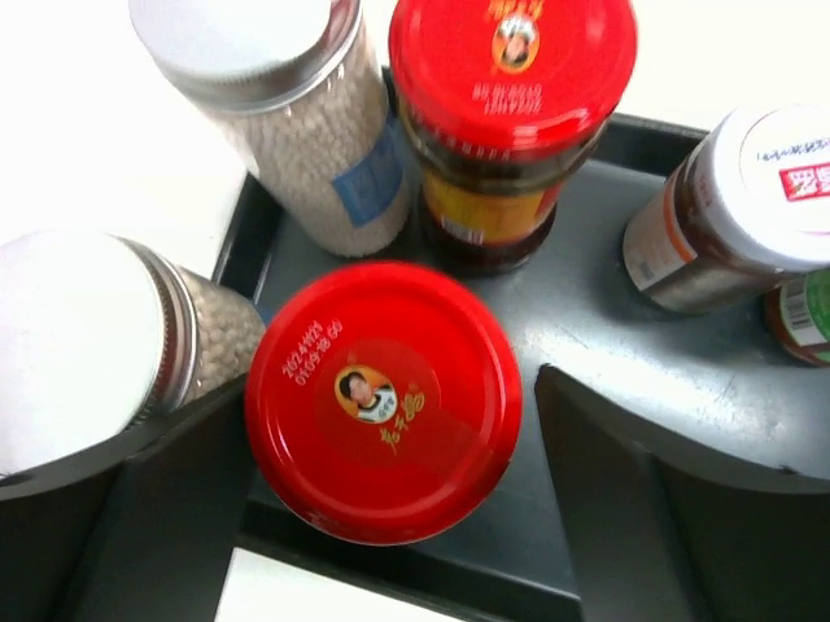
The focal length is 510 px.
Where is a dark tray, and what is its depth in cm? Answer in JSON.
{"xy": [710, 376], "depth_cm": 24.2}
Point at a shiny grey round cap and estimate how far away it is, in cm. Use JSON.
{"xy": [240, 55], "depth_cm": 12.1}
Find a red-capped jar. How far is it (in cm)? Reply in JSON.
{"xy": [384, 389], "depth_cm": 11.9}
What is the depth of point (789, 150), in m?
0.16
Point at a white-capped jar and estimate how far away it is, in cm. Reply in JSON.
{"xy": [283, 74], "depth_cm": 12.3}
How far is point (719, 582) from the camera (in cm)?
6.2
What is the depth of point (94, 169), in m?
0.29
